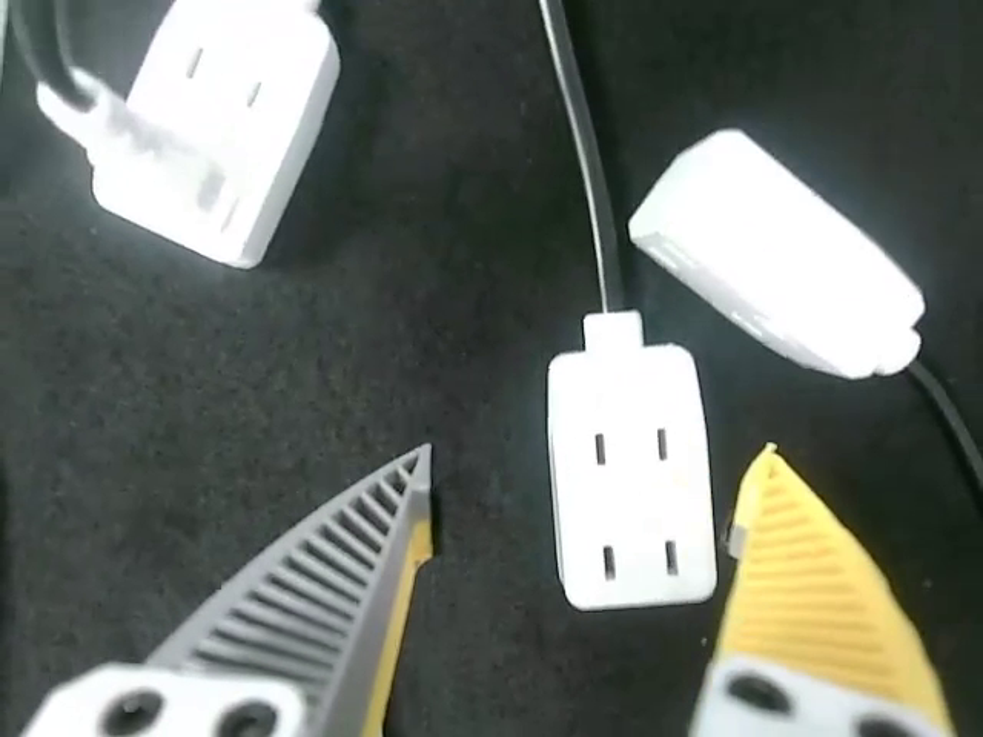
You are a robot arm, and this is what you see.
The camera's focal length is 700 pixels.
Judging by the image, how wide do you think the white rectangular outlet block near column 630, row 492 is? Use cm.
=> About 2.7 centimetres, judging by the image.
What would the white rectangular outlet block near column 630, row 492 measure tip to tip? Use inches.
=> Somewhere around 2.1 inches.
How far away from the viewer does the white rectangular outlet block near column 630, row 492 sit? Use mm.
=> It's 124 millimetres away.
